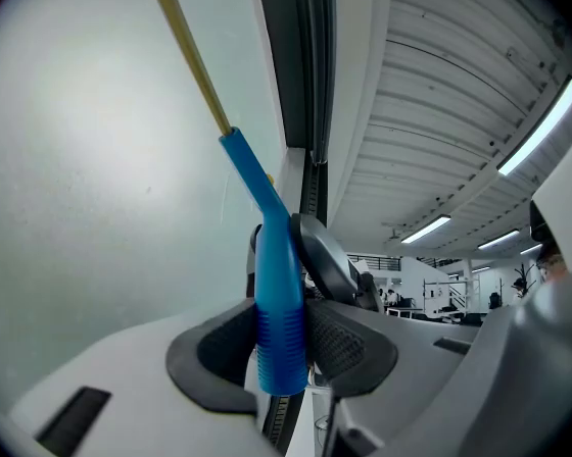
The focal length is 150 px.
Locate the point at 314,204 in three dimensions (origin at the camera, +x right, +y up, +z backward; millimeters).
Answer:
(69, 59, -370)

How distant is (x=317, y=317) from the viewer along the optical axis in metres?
0.079

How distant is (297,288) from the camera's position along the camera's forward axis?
92mm

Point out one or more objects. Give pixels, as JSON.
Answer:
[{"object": "yellow blade", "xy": [186, 43]}]

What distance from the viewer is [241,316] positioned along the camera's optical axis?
0.241ft

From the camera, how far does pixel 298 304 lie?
88mm

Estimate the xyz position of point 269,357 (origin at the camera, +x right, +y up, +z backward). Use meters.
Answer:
(-0.010, -0.077, -0.075)

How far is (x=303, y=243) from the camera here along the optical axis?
9.7cm

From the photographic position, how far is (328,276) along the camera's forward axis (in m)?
0.111

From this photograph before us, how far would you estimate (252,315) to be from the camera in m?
0.084

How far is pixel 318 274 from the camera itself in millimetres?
109
